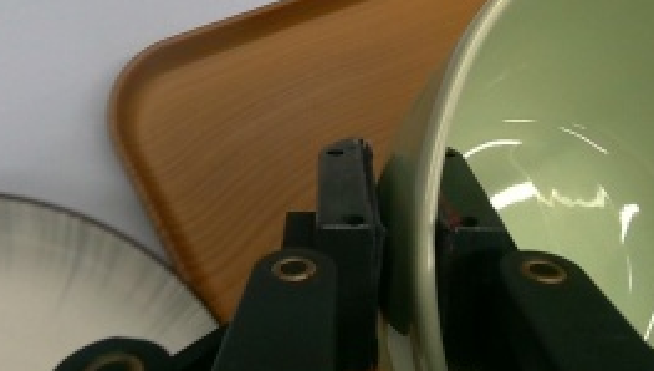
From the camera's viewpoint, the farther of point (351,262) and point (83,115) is point (83,115).
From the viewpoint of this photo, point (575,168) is 16.1 centimeters away.
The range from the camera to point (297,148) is 21.5 centimeters.
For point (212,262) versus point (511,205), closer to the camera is point (511,205).
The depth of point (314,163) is 21.5 centimeters.
